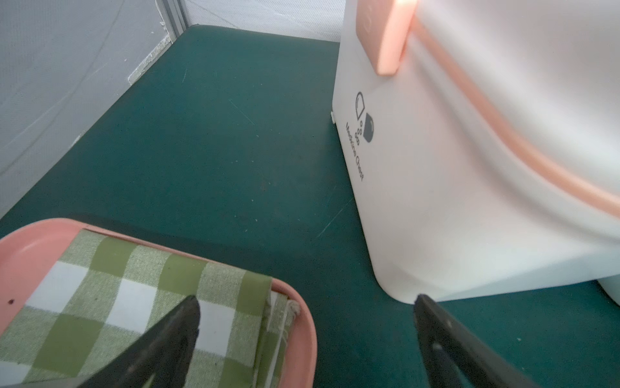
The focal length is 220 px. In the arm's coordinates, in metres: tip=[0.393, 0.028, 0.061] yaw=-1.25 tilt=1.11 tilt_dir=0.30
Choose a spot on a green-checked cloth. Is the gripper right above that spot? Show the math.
Green-checked cloth: pixel (113, 286)
Spot straight below the gripper: (303, 324)
Gap right in the image ≈ -0.117 m
Gap up in the image ≈ 0.019 m
Image right, in the arm's axes = (cos(yaw), sin(yaw)) = (cos(-1.25), sin(-1.25)) = (0.315, -0.949)
Image up, in the arm's axes = (-sin(yaw), cos(yaw)) = (0.949, 0.315)
Move = gap right × image right + gap up × image up = -0.117 × (0.315, -0.949) + 0.019 × (0.949, 0.315) = (-0.019, 0.117) m
New position = tip + move = (0.393, 0.028) + (-0.019, 0.117) = (0.374, 0.145) m
Distance to move = √((-0.019)² + 0.117²) = 0.119 m
Lined up (within 0.02 m)? 0.119 ≥ 0.02, so no
